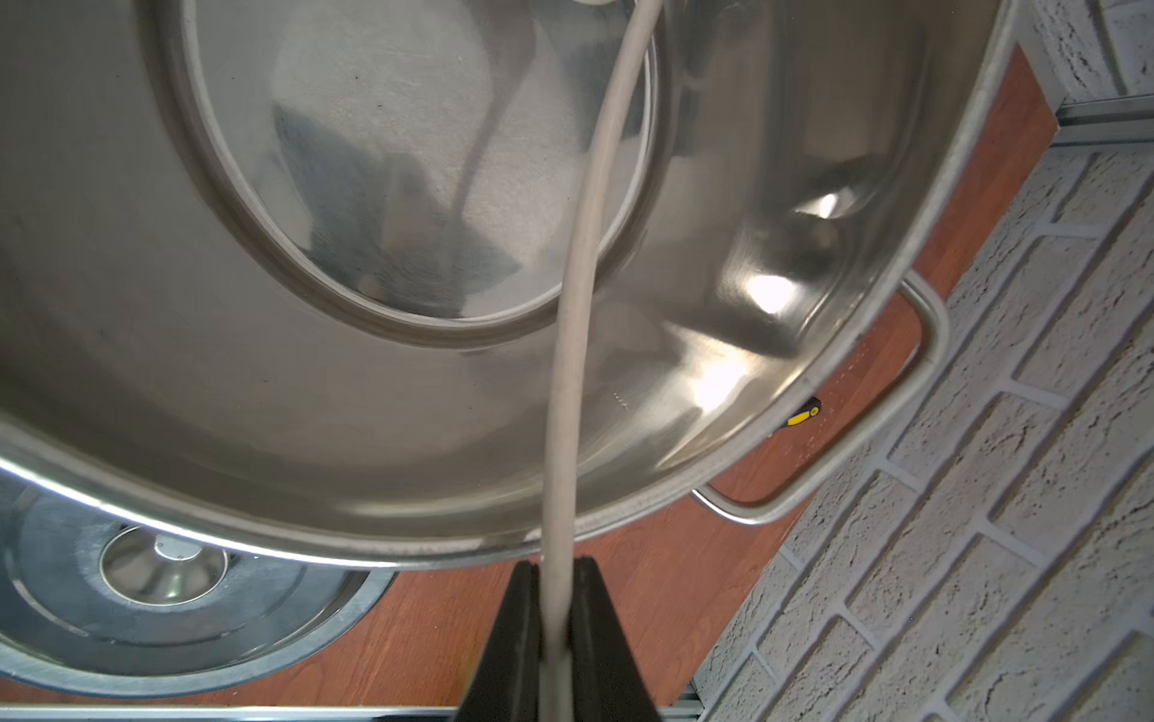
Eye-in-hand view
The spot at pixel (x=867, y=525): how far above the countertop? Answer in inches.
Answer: 1.3
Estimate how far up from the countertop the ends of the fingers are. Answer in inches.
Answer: 7.6
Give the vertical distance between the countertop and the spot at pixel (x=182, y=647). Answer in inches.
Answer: 0.7
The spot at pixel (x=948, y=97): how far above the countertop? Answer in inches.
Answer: 6.7
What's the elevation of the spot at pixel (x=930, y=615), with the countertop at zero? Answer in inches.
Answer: 4.4
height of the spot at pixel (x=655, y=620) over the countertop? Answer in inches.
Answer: 0.0
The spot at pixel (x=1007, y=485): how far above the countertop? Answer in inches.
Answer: 4.0
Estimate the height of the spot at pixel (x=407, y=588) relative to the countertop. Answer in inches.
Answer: 0.0
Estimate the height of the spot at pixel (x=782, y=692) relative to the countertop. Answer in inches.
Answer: 2.2
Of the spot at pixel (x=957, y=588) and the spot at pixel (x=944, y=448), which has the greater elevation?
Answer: spot at pixel (x=957, y=588)
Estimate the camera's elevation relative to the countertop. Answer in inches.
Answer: 10.2
